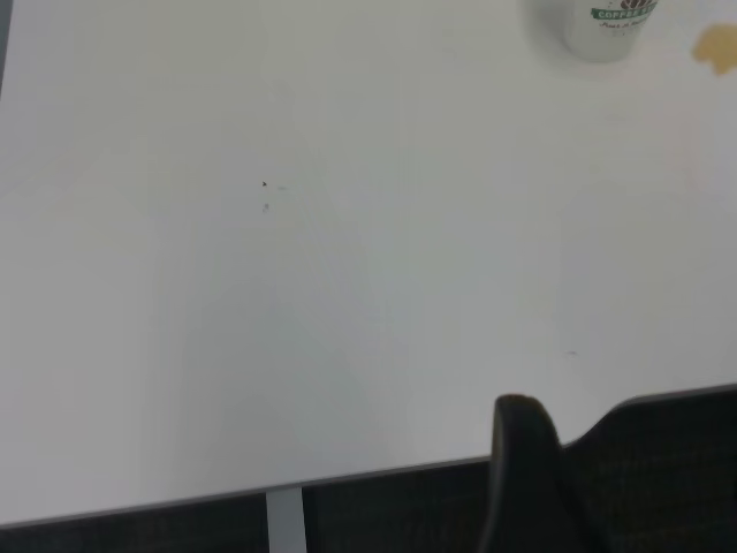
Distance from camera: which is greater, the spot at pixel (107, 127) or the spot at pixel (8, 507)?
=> The spot at pixel (107, 127)
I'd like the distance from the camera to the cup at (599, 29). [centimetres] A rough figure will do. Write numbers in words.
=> Fifty-eight centimetres
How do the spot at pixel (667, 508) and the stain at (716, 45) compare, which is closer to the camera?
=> The stain at (716, 45)
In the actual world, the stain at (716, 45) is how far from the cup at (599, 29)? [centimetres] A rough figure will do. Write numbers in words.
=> Eleven centimetres
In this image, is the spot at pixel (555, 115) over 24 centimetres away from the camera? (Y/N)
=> Y
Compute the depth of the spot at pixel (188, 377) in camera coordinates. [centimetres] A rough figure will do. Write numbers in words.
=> Forty-eight centimetres
